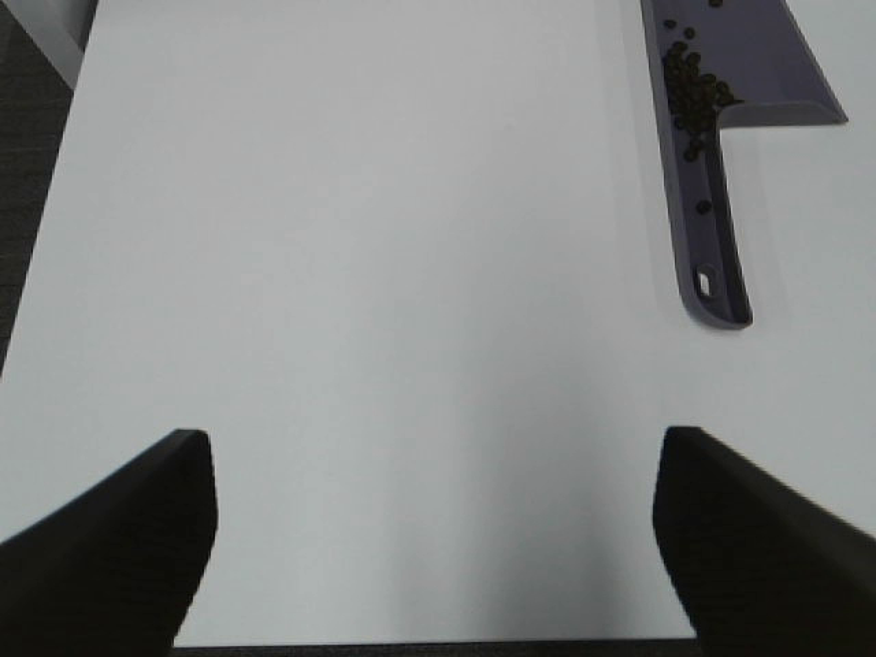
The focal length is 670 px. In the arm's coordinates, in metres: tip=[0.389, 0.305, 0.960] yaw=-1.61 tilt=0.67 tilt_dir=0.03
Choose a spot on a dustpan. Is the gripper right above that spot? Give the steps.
Dustpan: at (713, 149)
Where the gripper would land: (448, 501)
Gap right in the image ≈ 0.162 m
Gap up in the image ≈ 0.208 m
Image right, in the arm's axes = (cos(yaw), sin(yaw)) = (cos(-1.61), sin(-1.61)) = (-0.039, -0.999)
Image up, in the arm's axes = (-sin(yaw), cos(yaw)) = (0.999, -0.039)
Move = gap right × image right + gap up × image up = 0.162 × (-0.039, -0.999) + 0.208 × (0.999, -0.039) = (0.201, -0.170) m
New position = tip + move = (0.389, 0.305) + (0.201, -0.170) = (0.590, 0.135) m
Length of the move = √(0.201² + (-0.170)²) = 0.263 m
Lined up (within 0.02 m)? 0.263 ≥ 0.02, so no
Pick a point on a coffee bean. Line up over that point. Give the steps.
Coffee bean: at (696, 89)
Where the gripper would land: (448, 501)
Gap right in the image ≈ 0.160 m
Gap up in the image ≈ 0.258 m
Image right, in the arm's axes = (cos(yaw), sin(yaw)) = (cos(-1.61), sin(-1.61)) = (-0.039, -0.999)
Image up, in the arm's axes = (-sin(yaw), cos(yaw)) = (0.999, -0.039)
Move = gap right × image right + gap up × image up = 0.160 × (-0.039, -0.999) + 0.258 × (0.999, -0.039) = (0.252, -0.170) m
New position = tip + move = (0.389, 0.305) + (0.252, -0.170) = (0.641, 0.135) m
Length of the move = √(0.252² + (-0.170)²) = 0.304 m
Lined up to begin with (within 0.02 m)? 0.304 ≥ 0.02, so no
